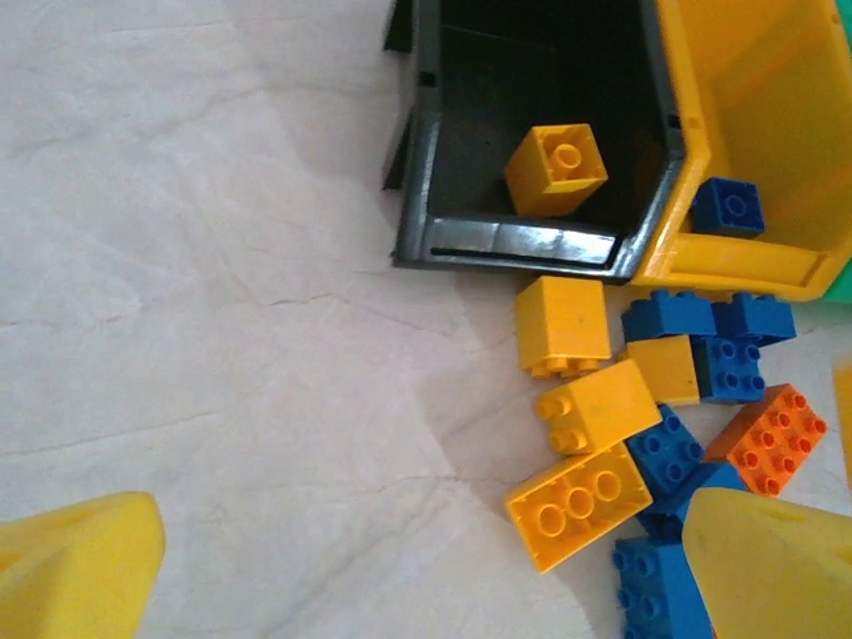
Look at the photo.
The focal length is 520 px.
(1) If the gripper stays where it is, which is closer to its fingertips, the black bin at (506,246) or the yellow bin at (746,273)?
Solution: black bin
(2) Tell me, which is farther from the gripper's fingertips: the blue brick at (727,207) or the yellow cube at (557,169)?
Solution: blue brick
